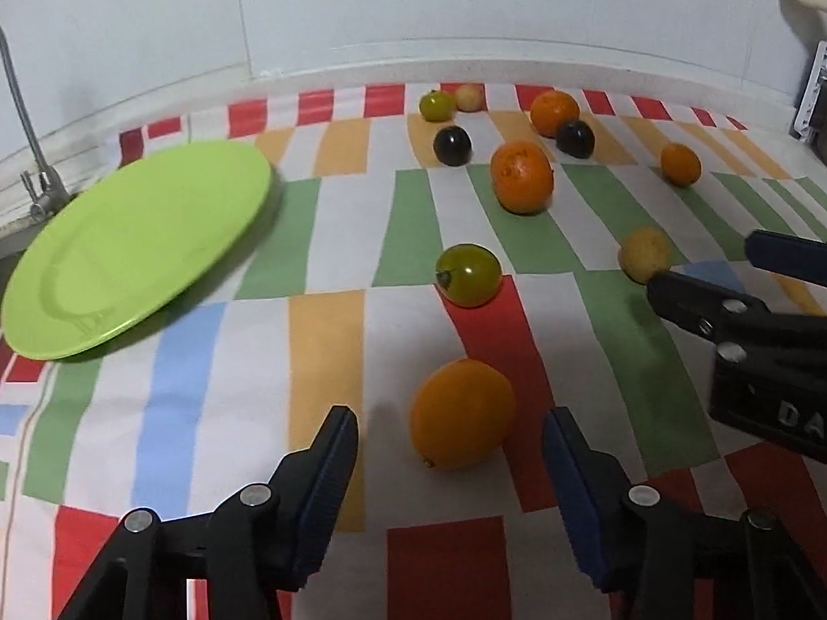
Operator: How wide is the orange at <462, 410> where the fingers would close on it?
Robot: about 0.037 metres
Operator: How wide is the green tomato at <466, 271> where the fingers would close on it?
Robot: about 0.029 metres
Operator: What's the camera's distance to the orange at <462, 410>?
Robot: about 0.127 metres
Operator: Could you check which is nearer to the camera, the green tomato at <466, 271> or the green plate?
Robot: the green tomato
